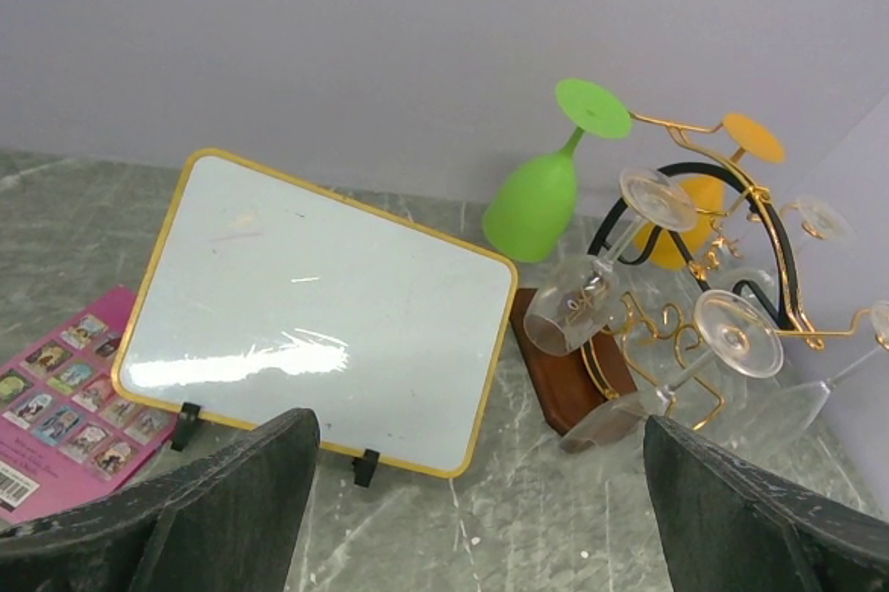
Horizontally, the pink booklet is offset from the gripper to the left.
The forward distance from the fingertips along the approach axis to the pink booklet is 149 millimeters.
